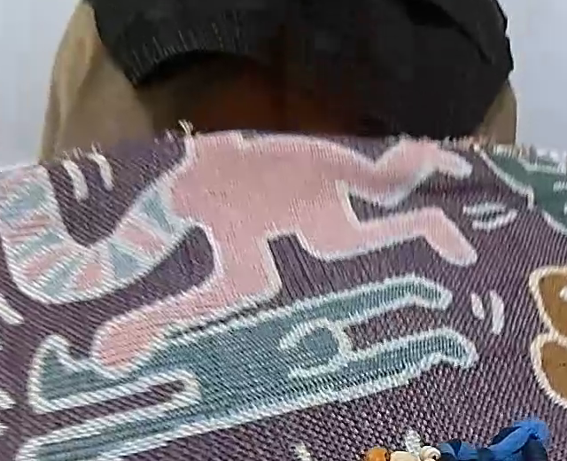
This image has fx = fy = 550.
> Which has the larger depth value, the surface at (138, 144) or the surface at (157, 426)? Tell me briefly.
That would be the surface at (138, 144).
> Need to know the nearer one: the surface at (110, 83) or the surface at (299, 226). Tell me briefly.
The nearer one is the surface at (299, 226).
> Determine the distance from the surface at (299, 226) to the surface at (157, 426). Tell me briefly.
Somewhere around 15.7 centimeters.
